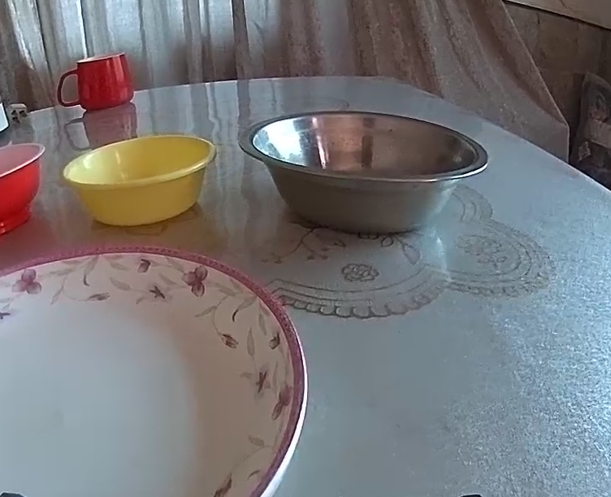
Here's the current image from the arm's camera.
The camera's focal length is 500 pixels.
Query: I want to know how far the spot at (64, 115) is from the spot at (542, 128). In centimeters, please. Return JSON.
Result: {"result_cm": 183.5}
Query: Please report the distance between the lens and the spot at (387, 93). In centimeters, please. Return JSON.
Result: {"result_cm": 80.7}
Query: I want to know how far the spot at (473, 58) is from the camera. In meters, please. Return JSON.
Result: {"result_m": 1.802}
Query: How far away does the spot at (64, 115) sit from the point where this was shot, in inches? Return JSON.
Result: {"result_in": 28.6}
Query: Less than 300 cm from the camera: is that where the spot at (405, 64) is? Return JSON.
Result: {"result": true}
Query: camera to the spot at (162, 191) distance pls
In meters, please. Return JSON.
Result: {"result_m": 0.326}
